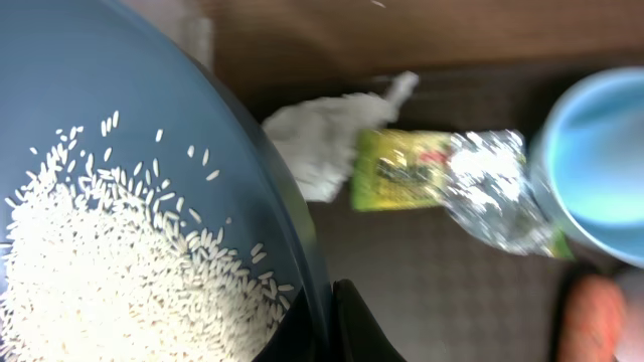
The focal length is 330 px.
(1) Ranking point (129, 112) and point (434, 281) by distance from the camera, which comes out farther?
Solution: point (434, 281)
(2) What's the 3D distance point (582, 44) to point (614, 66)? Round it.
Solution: 3 cm
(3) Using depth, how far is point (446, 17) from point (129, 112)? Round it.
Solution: 26 cm
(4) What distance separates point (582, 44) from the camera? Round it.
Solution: 26 cm
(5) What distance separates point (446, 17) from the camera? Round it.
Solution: 28 cm
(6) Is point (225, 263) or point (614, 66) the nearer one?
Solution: point (225, 263)
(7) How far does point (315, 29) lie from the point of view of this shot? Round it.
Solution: 28 cm
